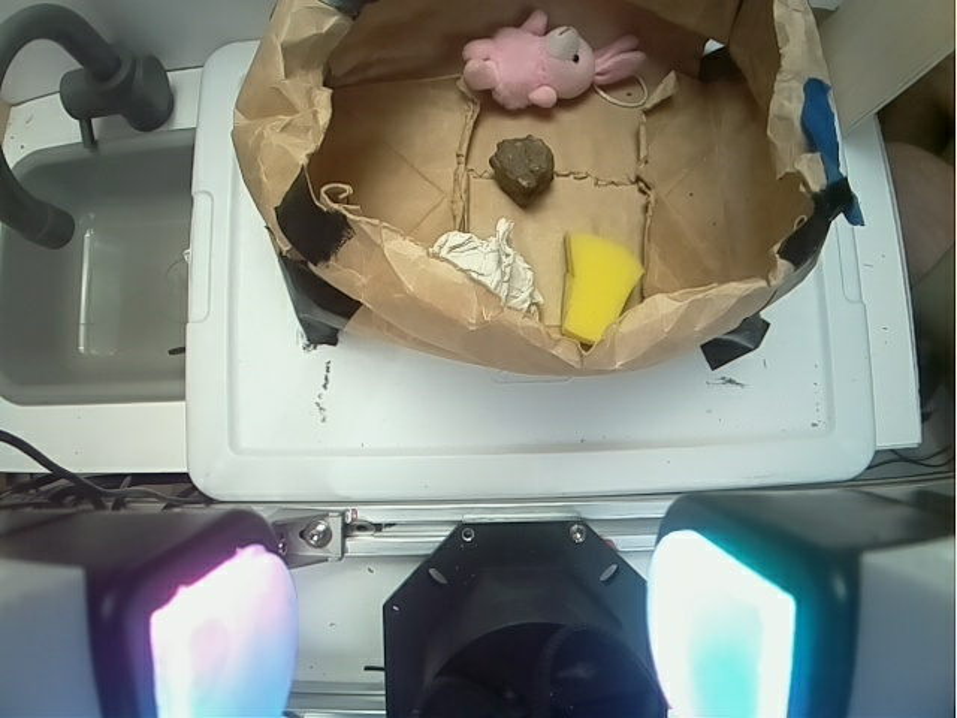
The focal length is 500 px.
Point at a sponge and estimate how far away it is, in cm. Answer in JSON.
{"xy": [598, 284], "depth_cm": 25.8}
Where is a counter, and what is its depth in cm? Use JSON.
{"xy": [450, 433], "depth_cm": 28.6}
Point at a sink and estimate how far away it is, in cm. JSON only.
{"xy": [90, 284], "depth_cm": 37.5}
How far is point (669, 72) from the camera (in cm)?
29.6
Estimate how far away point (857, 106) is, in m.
0.27
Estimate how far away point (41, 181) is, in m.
0.34
